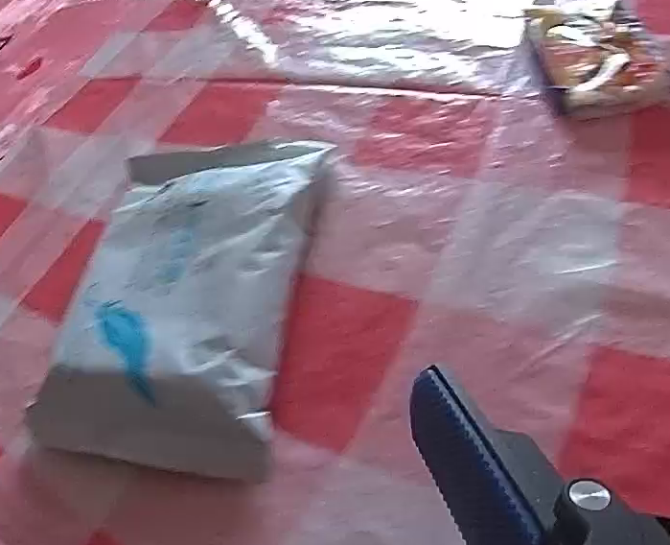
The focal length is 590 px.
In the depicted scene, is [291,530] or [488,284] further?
[488,284]

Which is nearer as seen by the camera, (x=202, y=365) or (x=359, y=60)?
(x=202, y=365)

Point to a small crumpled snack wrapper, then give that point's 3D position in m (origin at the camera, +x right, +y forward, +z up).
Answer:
(601, 58), at (0.116, 0.219, 0.084)

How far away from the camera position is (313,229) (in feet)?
0.731

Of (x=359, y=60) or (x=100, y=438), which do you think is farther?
(x=359, y=60)

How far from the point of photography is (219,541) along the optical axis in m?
0.154

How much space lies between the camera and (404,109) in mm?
252

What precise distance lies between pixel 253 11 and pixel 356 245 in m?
0.225

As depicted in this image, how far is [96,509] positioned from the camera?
0.553 feet

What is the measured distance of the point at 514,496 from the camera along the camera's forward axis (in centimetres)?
8.3

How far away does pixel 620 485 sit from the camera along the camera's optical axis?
135 millimetres

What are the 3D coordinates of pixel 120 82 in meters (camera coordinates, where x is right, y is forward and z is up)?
(-0.137, 0.353, 0.125)

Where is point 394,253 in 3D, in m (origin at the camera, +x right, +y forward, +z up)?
(0.021, 0.205, 0.006)

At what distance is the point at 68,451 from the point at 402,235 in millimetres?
140

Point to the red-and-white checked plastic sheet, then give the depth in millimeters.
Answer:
(616, 346), 160 millimeters

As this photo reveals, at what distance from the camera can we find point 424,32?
11.36 inches

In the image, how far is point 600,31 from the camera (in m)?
0.229

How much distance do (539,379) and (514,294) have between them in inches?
1.22

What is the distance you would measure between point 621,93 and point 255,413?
0.179 meters
